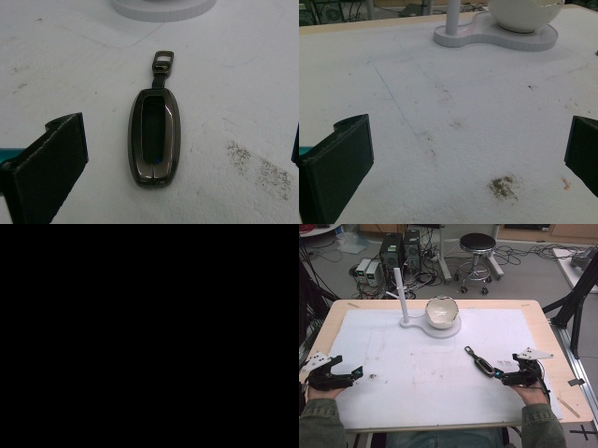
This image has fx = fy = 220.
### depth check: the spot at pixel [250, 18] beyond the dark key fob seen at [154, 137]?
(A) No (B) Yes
B

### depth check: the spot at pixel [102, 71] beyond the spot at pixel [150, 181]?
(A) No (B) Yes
B

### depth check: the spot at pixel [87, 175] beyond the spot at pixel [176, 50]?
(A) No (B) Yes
A

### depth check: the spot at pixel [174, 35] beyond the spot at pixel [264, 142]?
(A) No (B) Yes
B

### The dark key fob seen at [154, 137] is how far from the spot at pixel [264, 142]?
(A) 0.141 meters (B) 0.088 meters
B

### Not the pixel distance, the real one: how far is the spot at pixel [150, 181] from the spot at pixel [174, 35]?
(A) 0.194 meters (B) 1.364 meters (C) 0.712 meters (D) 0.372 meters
A

